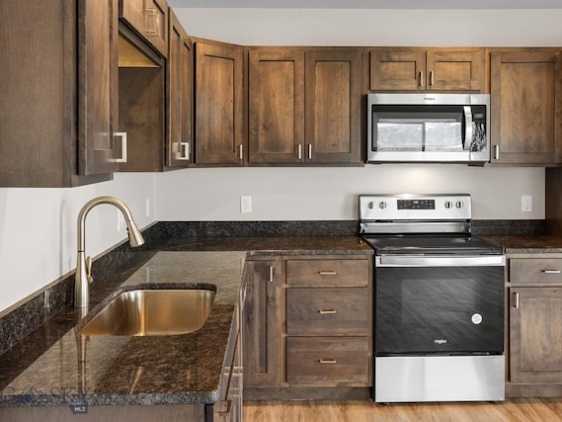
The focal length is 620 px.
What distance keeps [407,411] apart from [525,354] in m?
0.76

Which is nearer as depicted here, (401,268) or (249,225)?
(401,268)

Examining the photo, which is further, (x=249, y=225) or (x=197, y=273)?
(x=249, y=225)

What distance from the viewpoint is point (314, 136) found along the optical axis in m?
3.76

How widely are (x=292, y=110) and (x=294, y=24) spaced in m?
0.66

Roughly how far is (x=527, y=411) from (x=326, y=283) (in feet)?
4.28

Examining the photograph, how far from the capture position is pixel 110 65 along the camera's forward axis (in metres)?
1.62

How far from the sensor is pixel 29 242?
193 cm

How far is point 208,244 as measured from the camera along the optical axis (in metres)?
3.76

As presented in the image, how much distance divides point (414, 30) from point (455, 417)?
2398 millimetres

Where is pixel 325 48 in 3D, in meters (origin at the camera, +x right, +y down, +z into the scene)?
(0.27, -0.98, 3.74)

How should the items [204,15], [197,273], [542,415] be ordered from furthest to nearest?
[204,15]
[542,415]
[197,273]

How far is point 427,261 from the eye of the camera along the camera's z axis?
342 centimetres

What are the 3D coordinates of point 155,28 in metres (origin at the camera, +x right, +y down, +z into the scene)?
(-0.47, -0.68, 2.32)

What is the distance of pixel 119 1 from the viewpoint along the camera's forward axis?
68.6 inches

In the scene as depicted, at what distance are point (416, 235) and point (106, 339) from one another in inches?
105

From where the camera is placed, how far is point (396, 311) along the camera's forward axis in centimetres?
346

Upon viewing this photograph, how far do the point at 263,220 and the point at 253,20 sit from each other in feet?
4.29

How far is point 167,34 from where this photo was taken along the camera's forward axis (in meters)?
2.68

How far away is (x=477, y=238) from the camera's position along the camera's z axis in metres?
3.85

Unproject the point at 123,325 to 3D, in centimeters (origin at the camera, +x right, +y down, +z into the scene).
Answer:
(-60, 43, 237)

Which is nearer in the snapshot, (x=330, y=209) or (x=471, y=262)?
(x=471, y=262)

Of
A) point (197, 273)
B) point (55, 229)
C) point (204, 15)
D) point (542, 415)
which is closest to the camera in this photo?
point (55, 229)
